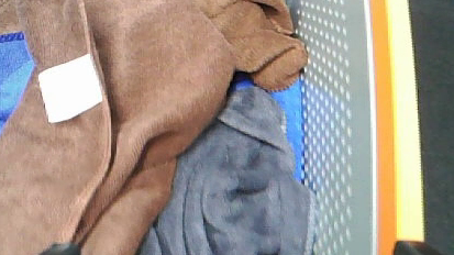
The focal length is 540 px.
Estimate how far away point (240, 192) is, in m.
0.312
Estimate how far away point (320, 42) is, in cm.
34.8
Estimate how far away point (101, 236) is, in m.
0.268
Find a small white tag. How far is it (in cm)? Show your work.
Pixel: (72, 90)
Edge pixels: (43, 99), (98, 79)
Size in pixels = sqrt((98 - 43)^2 + (99 - 79)^2) = 59 px
Physical size: about 3.1 cm
Depth = focal length * physical size / size in pixels = 540 * 3.1 / 59 = 28.4 cm
